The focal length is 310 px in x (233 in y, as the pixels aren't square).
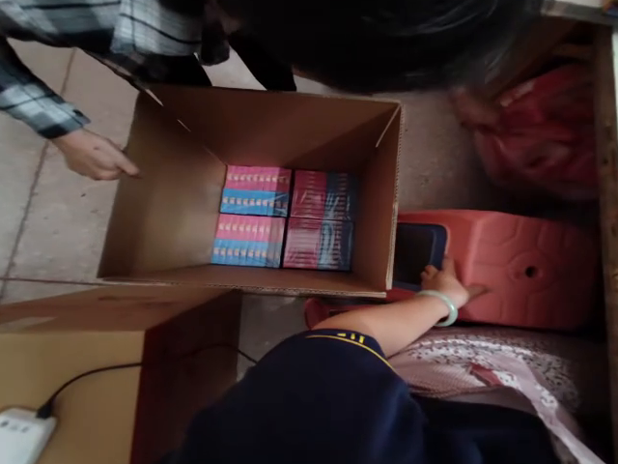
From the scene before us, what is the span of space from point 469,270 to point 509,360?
194 mm

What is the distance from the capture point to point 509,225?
0.527 metres

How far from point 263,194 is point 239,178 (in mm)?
97

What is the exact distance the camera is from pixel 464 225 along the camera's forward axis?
1.793 ft

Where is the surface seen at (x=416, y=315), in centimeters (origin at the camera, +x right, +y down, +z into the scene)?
(14.0, 14.2, 39.5)

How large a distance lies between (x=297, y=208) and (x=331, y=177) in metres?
0.176

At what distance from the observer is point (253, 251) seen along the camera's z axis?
0.925 metres

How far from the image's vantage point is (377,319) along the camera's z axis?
0.344 meters

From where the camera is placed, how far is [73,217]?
1.166 meters

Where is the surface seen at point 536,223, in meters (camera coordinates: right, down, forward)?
(0.424, -0.020, 0.546)

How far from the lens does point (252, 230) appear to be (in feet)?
3.040

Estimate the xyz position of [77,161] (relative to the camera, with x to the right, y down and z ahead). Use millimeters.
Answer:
(-324, -133, 447)

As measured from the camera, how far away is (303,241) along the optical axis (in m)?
0.916

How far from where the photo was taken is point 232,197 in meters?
0.929

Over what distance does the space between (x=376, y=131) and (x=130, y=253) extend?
54.2 centimetres

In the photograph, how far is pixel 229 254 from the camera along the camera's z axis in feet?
3.046

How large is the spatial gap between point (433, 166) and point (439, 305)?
84.1 cm
